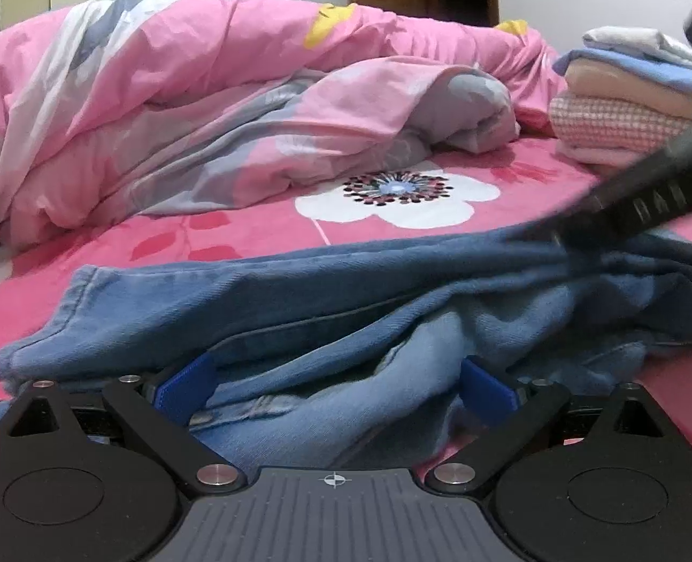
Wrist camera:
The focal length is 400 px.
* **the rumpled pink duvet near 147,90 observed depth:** 14.3 inches.
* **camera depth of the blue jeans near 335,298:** 5.5 inches.
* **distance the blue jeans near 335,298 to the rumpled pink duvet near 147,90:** 14.8 inches.
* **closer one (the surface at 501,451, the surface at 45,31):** The surface at 501,451.
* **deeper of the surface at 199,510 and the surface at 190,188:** The surface at 190,188.
